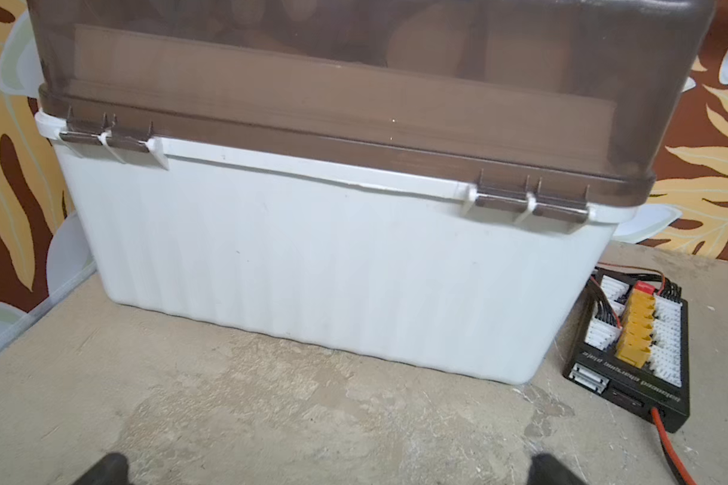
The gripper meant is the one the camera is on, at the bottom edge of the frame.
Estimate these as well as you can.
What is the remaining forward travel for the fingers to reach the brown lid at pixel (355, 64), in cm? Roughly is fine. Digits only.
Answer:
14
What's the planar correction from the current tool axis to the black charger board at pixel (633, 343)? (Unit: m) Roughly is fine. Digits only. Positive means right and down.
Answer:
(0.22, 0.09)
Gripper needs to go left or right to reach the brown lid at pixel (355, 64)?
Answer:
right
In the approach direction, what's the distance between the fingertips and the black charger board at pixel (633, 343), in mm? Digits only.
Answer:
160
